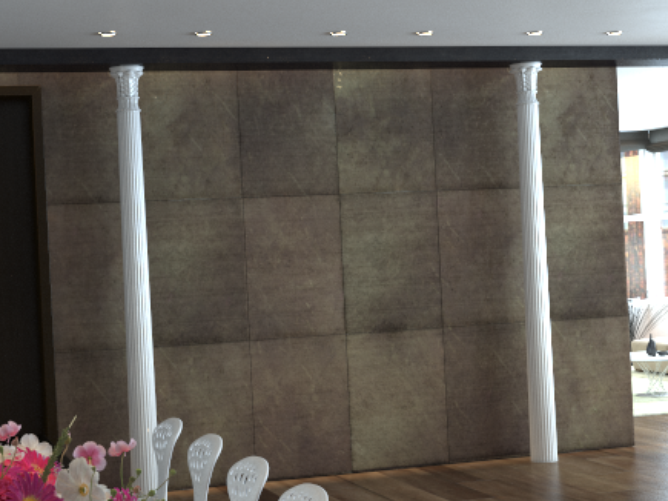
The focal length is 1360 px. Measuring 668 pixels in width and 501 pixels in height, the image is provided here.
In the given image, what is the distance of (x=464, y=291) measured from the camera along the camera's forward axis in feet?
33.1

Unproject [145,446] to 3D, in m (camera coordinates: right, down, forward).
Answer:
(-1.25, 1.30, 8.98)

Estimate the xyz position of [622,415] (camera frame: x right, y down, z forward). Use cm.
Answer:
(219, 126, 1051)

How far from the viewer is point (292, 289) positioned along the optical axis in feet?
31.7

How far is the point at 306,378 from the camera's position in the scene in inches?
381

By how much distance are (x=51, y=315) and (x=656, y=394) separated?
22.7ft

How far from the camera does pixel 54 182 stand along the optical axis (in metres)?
9.11

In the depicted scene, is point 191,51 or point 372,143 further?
point 372,143

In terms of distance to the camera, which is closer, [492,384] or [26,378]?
[26,378]

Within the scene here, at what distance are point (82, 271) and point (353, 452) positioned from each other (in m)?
2.35

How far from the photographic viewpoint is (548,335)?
32.8ft

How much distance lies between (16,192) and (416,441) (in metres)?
3.38

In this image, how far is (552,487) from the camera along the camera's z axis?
29.3 feet

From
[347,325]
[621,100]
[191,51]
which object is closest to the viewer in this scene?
[191,51]

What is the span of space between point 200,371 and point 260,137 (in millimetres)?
1692

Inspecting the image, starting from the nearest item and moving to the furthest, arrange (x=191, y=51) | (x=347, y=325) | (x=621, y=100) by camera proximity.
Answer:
(x=191, y=51)
(x=347, y=325)
(x=621, y=100)

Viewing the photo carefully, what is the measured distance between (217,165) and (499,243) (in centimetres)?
223

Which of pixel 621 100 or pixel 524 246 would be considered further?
pixel 621 100

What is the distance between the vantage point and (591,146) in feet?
34.3

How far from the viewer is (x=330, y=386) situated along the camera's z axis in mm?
9749

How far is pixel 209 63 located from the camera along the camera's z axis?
358 inches

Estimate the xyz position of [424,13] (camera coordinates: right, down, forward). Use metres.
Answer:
(0.54, -1.42, 8.16)

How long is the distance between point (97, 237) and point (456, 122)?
2.80m
